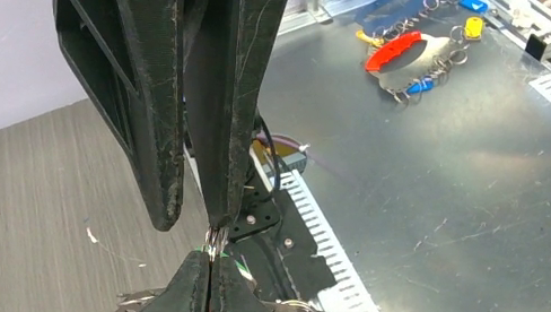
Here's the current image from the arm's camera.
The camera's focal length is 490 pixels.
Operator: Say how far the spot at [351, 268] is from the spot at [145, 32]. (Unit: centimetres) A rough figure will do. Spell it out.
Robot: forty-six centimetres
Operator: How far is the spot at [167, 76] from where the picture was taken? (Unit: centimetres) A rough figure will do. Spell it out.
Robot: thirteen centimetres
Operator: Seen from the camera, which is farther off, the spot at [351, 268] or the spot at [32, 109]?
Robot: the spot at [32, 109]
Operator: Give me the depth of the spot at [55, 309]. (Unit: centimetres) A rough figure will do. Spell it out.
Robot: fifty-four centimetres
